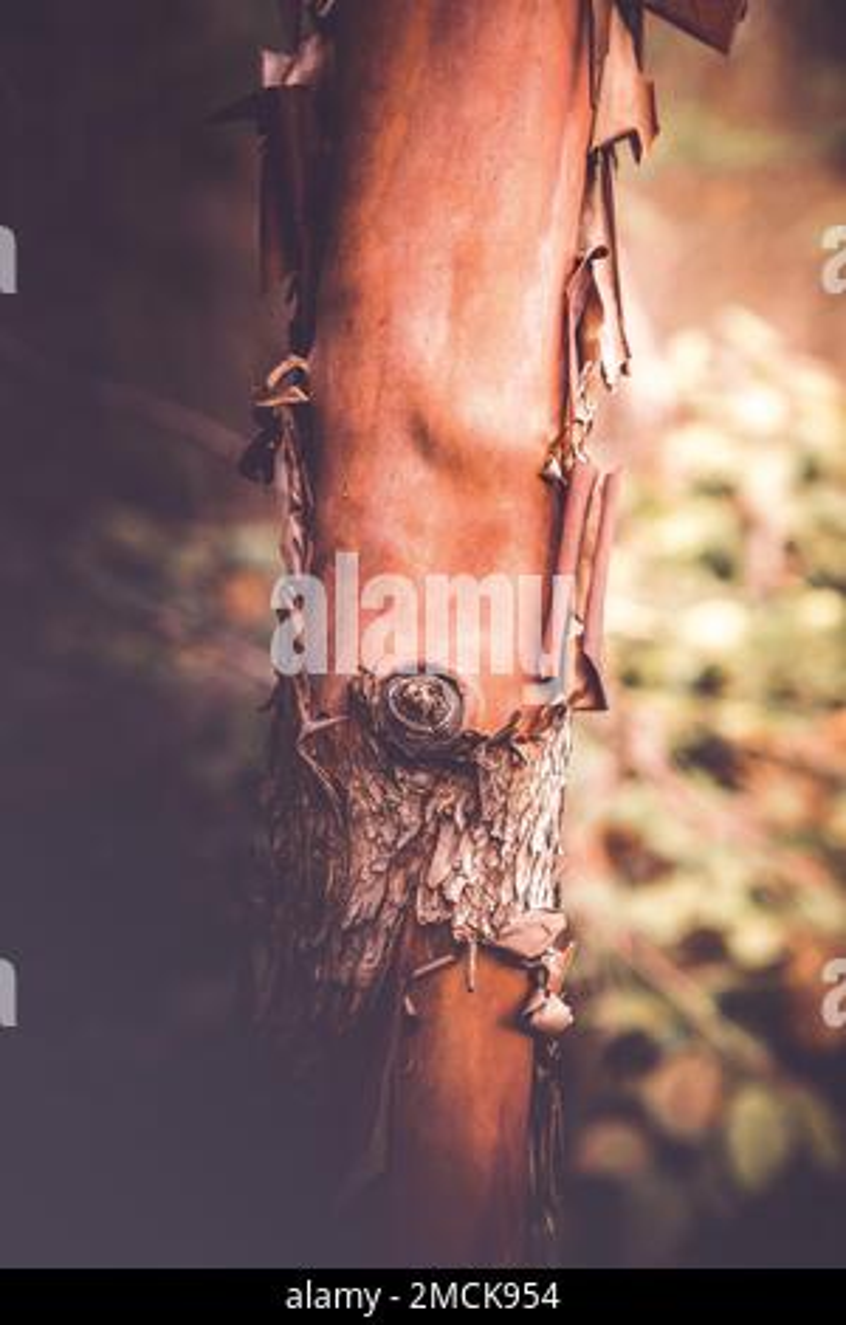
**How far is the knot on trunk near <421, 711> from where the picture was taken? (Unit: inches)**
Roughly 23.9 inches.

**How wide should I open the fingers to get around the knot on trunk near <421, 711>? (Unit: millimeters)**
29 millimeters wide.

